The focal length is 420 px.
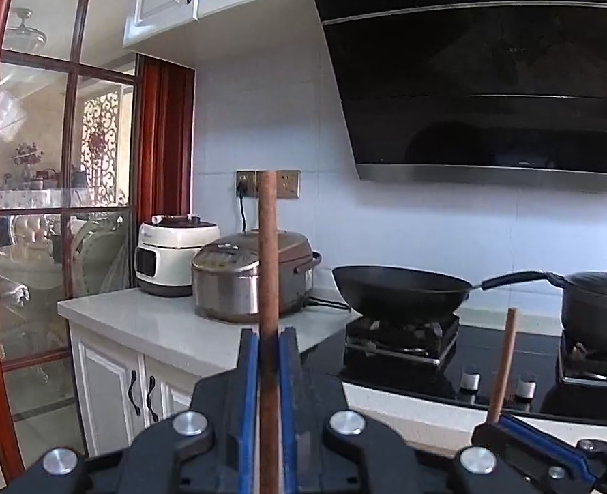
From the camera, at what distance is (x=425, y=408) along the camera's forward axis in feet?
2.03

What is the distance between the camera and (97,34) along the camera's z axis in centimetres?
125.8

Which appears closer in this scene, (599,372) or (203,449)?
(203,449)

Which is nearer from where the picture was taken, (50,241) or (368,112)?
(368,112)

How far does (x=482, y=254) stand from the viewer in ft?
3.52

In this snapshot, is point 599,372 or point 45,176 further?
point 45,176

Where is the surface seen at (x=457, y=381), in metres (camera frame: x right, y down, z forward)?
(0.284, 0.244, 0.704)

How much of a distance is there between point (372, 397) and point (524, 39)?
2.533 ft

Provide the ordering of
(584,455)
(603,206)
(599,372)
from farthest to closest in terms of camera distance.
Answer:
(603,206) → (599,372) → (584,455)

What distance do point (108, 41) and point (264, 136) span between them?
70.4 centimetres

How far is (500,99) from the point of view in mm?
833

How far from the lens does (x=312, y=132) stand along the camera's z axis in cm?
130.7

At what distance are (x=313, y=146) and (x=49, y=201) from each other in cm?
89.6

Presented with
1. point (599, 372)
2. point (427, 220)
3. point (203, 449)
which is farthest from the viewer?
point (427, 220)

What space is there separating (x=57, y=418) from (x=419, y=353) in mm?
1285

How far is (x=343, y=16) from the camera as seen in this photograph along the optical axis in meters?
0.88

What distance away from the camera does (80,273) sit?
1352mm

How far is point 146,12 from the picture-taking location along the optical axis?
1.15 metres

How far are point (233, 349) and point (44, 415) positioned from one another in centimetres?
92.5

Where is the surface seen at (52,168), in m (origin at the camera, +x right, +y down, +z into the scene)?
(-0.835, -0.260, 1.211)

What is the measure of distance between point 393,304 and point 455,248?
40.4 cm

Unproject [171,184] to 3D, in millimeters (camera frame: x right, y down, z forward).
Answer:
(-508, -242, 1562)

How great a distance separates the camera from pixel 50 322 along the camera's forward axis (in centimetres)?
124.2
